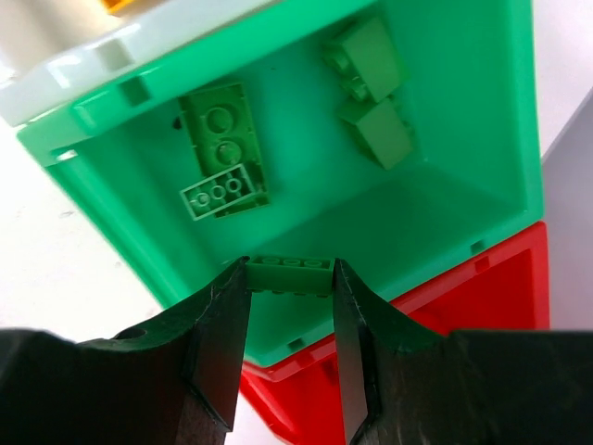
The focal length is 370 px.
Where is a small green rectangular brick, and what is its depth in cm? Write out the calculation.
Pixel: (276, 273)
Opposite edges: (288, 292), (291, 258)
Apparent span = √((291 − 288)² + (292 − 258)²) = 34 px
True span ≈ 1.3 cm
Depth = focal length × true span / apparent span = 370 × 1.3 / 34 = 14.1 cm
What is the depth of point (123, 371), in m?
0.047
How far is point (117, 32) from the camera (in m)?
0.093
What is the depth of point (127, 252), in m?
0.158
